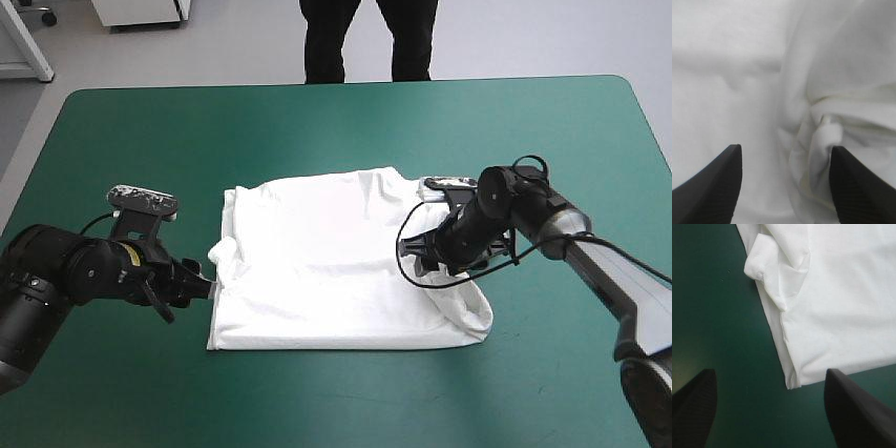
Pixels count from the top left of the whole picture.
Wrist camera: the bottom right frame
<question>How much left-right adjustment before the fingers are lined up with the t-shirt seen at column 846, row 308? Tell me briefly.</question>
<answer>Around 9.4 centimetres right.</answer>
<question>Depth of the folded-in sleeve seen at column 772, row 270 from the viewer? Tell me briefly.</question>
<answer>25.4 centimetres.</answer>
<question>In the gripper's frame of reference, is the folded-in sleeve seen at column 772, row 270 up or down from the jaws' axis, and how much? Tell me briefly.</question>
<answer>Just 3.8 centimetres up.</answer>
